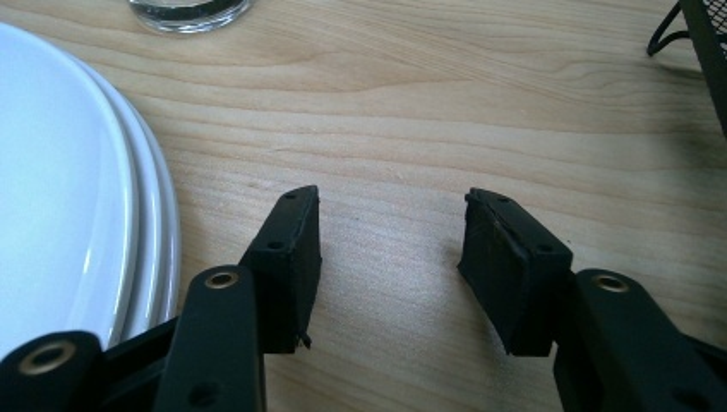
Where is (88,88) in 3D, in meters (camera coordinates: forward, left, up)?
(0.107, 0.079, 0.034)

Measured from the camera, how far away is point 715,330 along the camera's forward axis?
0.100m

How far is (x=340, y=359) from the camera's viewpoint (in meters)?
0.096

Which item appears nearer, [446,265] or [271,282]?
[271,282]

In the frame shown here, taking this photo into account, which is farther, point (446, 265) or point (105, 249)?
point (446, 265)

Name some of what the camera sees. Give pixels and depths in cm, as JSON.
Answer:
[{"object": "plates", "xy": [69, 198], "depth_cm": 10.5}]

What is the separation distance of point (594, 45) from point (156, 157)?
0.176 meters

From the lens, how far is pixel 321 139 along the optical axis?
0.132m

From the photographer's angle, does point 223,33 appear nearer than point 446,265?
No

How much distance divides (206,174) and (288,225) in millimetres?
61

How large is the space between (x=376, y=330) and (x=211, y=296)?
0.050 m

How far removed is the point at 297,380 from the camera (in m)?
0.093

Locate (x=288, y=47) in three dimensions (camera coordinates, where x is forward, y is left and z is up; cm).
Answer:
(15.7, 3.1, 6.7)

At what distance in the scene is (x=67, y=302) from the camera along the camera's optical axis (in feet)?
0.308

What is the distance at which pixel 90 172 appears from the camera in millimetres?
102

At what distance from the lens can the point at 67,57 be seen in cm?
11.2

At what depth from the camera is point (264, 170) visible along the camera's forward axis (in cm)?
12.5
